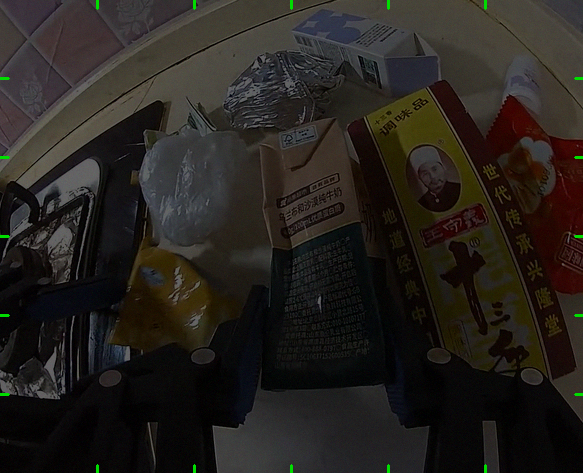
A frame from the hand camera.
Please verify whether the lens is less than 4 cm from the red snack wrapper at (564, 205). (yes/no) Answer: no
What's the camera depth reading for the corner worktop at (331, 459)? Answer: roughly 12.5 cm
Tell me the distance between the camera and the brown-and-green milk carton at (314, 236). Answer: roughly 11.3 cm
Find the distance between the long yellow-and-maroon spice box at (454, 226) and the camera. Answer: roughly 11.1 cm
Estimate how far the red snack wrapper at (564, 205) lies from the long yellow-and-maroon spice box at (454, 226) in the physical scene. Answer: roughly 5.8 cm
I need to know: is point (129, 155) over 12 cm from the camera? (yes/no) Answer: yes
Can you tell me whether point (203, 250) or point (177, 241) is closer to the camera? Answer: point (177, 241)
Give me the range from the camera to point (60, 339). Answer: roughly 19.0 cm
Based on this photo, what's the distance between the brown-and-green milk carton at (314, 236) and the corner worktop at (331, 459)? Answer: roughly 10.7 cm
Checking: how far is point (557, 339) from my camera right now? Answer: roughly 8.1 cm
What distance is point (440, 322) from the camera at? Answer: roughly 10.8 cm
